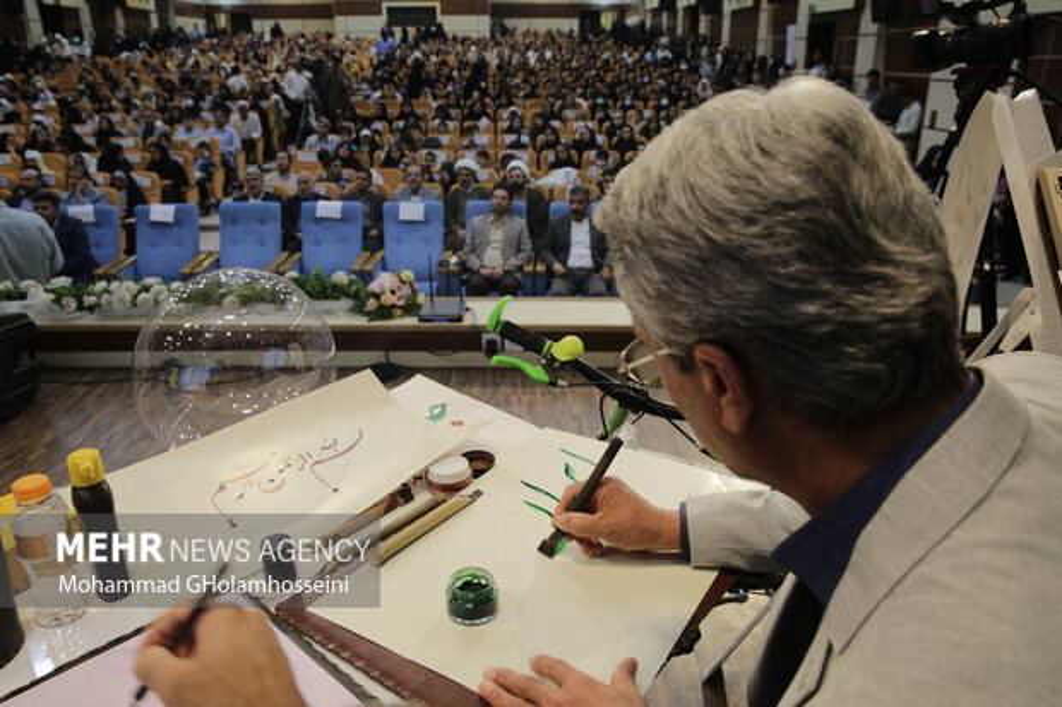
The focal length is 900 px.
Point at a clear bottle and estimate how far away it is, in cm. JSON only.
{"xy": [45, 552], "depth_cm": 93.9}
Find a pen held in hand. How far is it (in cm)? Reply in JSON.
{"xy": [583, 495], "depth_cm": 98.1}
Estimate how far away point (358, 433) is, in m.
1.085
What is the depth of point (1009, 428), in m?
0.642
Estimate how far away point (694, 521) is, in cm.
96.8
